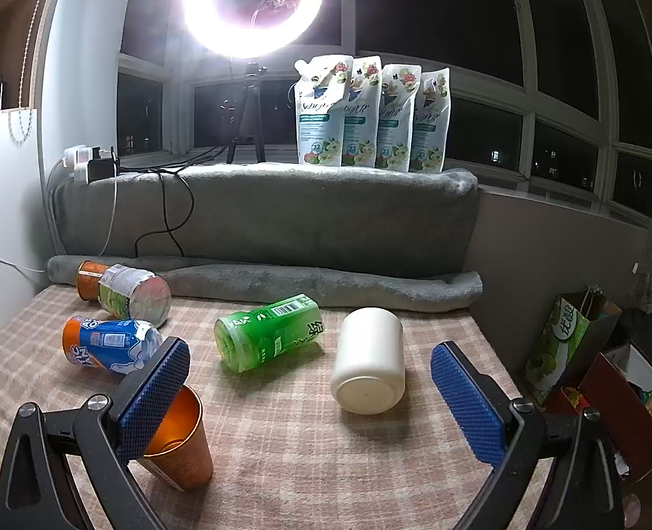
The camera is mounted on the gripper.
[request] Quick one: depth of the grey rolled blanket at (307,282)? Answer in a sentence.
[reply] The z-distance from the camera to the grey rolled blanket at (307,282) is 0.431 metres.
[request] what is distance of the green bottle to the camera
Answer in a sentence.
[reply] The distance from the camera to the green bottle comes out to 0.302 metres.
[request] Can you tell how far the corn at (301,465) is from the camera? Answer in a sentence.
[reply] I can't see the corn here.
[request] What distance is there between point (275,138) and the orange cup at (184,442)? Answer in a sentence.
[reply] The estimated distance from the orange cup at (184,442) to point (275,138) is 1.185 metres.
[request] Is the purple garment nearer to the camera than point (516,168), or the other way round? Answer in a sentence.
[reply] I don't see the purple garment anywhere in the frame.
